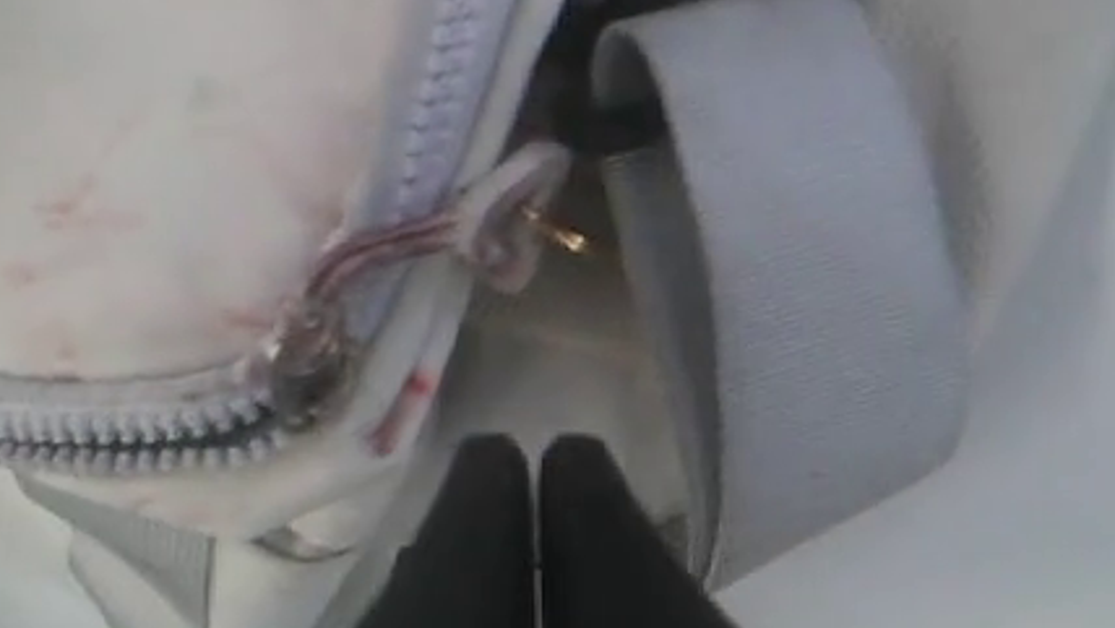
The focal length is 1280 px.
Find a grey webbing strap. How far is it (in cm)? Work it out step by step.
Location: (780, 228)
Endpoints: (641, 308), (943, 239)
Apparent size = sqrt((943 - 641)^2 + (308 - 239)^2) = 310 px
Real size: about 4.4 cm
Depth = focal length * real size / apparent size = 1280 * 4.4 / 310 = 18.2 cm
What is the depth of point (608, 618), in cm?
8.5
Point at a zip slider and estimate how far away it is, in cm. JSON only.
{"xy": [491, 228], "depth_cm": 17.7}
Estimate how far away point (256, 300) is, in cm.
17.2
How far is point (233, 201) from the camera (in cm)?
17.4
